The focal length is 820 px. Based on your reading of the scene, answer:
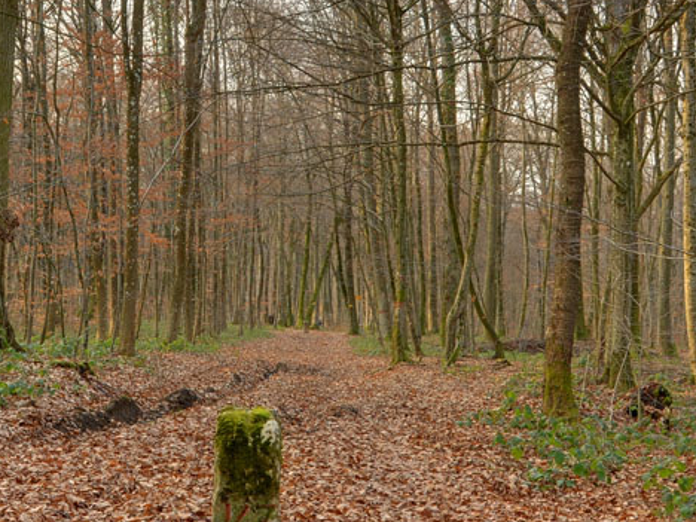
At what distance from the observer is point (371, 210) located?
26182mm

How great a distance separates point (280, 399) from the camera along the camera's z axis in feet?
46.0

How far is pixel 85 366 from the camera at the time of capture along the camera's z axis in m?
12.4

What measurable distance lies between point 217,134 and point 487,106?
14262 mm

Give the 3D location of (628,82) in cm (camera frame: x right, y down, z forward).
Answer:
(417, -270, 1292)

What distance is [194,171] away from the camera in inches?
732

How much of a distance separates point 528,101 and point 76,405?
21.4 meters

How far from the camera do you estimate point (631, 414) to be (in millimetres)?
12053

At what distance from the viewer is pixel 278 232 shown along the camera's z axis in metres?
43.4

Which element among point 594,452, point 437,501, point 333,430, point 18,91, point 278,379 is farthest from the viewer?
point 18,91

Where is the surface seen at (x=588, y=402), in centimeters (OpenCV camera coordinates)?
(366, 219, 1323)

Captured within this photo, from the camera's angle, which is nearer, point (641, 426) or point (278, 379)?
point (641, 426)

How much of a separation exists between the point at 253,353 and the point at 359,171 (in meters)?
6.07

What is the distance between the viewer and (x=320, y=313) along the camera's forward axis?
169 feet

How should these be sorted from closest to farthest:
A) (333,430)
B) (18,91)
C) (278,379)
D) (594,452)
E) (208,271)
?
(594,452) < (333,430) < (278,379) < (18,91) < (208,271)

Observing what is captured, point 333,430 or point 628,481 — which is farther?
point 333,430

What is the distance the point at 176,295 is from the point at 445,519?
13922 millimetres

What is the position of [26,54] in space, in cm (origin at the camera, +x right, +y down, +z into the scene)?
(-694, -445, 1692)

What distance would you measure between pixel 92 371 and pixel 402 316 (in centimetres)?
949

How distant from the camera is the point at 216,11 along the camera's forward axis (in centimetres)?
2350

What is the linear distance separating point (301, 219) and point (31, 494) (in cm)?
3351

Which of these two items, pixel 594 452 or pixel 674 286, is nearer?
pixel 594 452

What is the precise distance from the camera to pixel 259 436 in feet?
13.4
